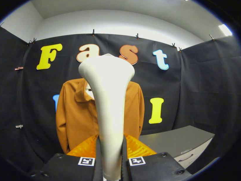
How far into the scene is the white steamer at x=110, y=100, counting from the camera (cm)?
I'd estimate 11.1cm.

what is distance of the dark grey cabinet at x=180, y=143 to the camera
I need it in cm.
The camera is 38.6cm from the dark grey cabinet at x=180, y=143.

Which is nearer in depth, point x=74, y=125 or point x=181, y=36?
Going with point x=74, y=125.

Estimate how far point x=74, y=125 lies from the jacket at x=75, y=115 in the physical scene. I need it in cm.
5.5cm

Find the distance between point x=101, y=140 and the camera. I need it in cm.
About 10.7cm.

